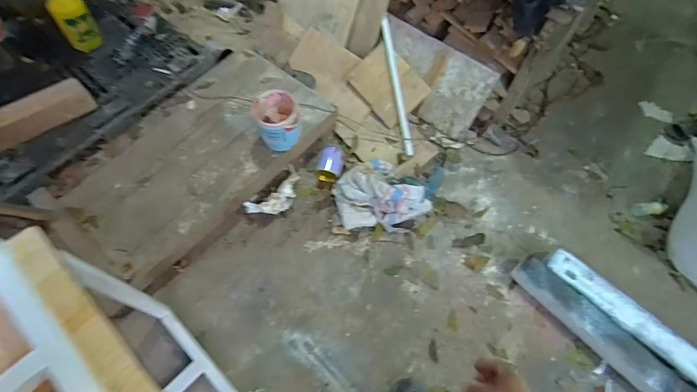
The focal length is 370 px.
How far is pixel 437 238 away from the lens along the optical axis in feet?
5.370

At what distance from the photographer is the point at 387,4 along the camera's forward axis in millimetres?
1784

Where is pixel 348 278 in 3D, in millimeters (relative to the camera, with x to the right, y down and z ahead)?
(0, 355, 1566)

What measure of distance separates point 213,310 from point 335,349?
52.6cm

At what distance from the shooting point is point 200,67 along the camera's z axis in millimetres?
1879

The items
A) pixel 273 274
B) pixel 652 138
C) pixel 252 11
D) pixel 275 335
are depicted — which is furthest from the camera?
pixel 252 11

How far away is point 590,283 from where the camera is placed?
1436 millimetres

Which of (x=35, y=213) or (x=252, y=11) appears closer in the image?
(x=35, y=213)

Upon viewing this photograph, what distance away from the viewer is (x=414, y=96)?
1.734 metres

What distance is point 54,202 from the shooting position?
158.7cm

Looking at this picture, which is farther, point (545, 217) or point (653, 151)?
point (653, 151)

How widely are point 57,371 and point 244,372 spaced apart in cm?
83.7

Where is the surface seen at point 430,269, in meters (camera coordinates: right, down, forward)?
(0.356, 0.321, 1.581)

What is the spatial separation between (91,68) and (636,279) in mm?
2709

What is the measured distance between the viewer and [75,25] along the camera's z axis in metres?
1.758

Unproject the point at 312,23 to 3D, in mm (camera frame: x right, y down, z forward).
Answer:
(-187, -891, 1910)

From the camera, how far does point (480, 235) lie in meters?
1.632

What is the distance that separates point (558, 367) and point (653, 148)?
1503mm

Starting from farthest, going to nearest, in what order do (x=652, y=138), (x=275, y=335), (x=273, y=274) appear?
(x=652, y=138), (x=273, y=274), (x=275, y=335)

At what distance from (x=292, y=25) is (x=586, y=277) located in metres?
1.814

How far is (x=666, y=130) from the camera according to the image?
7.057 ft

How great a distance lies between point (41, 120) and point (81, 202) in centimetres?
42.3

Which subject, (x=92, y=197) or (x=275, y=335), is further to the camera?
(x=92, y=197)
